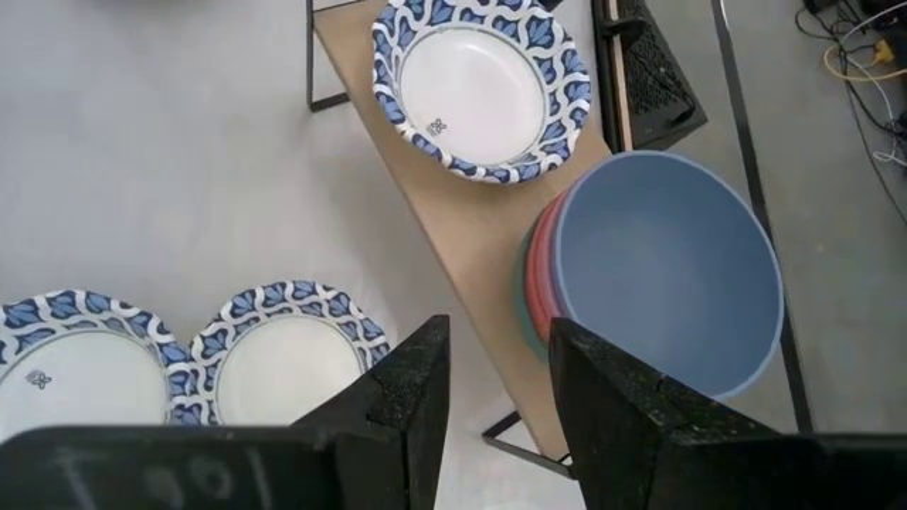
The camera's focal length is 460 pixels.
- Please estimate the fingertips' distance from the patterned bowls at (481, 85). I need it in cm.
- 31.9 cm.
